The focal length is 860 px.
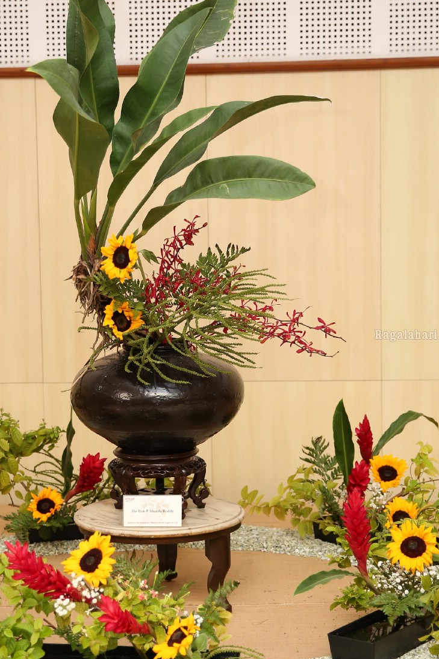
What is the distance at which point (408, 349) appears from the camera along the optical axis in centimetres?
335

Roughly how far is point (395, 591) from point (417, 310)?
166cm

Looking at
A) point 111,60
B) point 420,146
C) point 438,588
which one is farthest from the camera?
point 420,146

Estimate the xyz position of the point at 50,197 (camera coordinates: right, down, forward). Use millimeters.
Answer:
(-647, -506, 3247)

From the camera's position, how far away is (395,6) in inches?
128

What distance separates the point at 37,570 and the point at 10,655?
148 mm

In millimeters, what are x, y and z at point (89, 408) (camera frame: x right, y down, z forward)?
(-321, 194, 2107)

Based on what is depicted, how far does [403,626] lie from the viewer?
182 centimetres

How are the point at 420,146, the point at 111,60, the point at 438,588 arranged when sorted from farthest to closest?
the point at 420,146 > the point at 111,60 > the point at 438,588

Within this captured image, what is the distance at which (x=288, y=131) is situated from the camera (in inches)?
128

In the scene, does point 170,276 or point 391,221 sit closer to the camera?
point 170,276

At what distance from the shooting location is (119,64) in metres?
3.20

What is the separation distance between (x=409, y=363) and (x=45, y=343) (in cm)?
141

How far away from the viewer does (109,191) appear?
2187 mm

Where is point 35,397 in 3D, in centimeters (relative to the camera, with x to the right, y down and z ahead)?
(-72, 26, 332)

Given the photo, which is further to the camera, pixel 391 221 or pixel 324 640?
pixel 391 221

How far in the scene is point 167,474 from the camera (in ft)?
6.96

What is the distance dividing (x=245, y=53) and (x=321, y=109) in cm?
36

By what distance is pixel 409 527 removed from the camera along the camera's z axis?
1.82 m

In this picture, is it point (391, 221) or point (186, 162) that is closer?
point (186, 162)

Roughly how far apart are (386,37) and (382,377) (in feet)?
4.21

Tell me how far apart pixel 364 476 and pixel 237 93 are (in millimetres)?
1713

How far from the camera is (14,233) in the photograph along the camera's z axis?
3.26m
